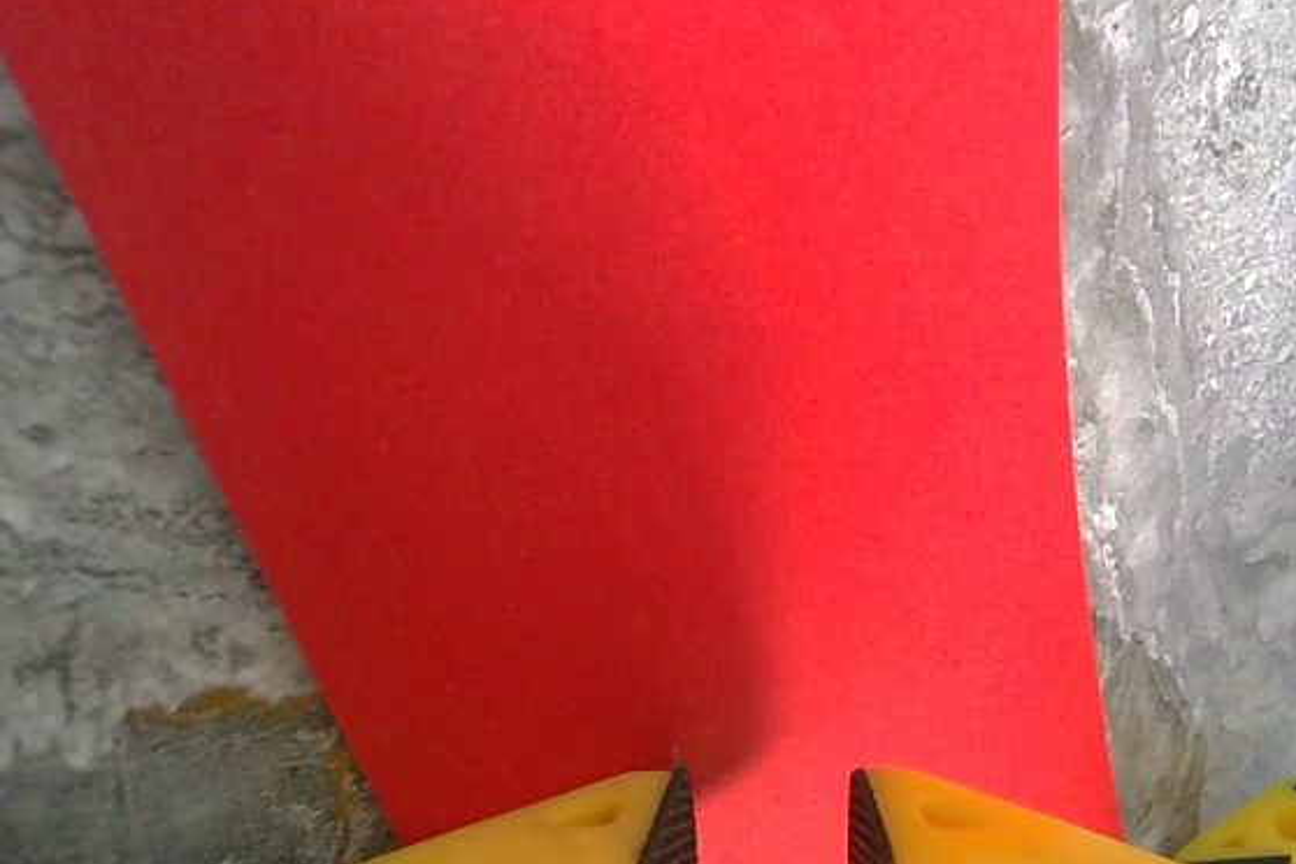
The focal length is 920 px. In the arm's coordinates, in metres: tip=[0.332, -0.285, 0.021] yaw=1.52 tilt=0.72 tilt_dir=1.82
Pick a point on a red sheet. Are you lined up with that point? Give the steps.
Red sheet: at (586, 275)
Spot straight below the gripper: (740, 798)
Gap right in the picture ≈ -0.016 m
Gap up in the picture ≈ 0.054 m
Picture right, in the arm's axes = (cos(yaw), sin(yaw)) = (cos(1.52), sin(1.52)) = (0.051, 0.999)
Picture up, in the arm's axes = (-sin(yaw), cos(yaw)) = (-0.999, 0.051)
Move = gap right · picture right + gap up · picture up = -0.016 · (0.051, 0.999) + 0.054 · (-0.999, 0.051) = (-0.055, -0.013) m
New position = tip + move = (0.332, -0.285) + (-0.055, -0.013) = (0.277, -0.298) m
Distance to move = √((-0.055)² + (-0.013)²) = 0.057 m
Lined up (within 0.02 m)? 0.057 ≥ 0.02, so no
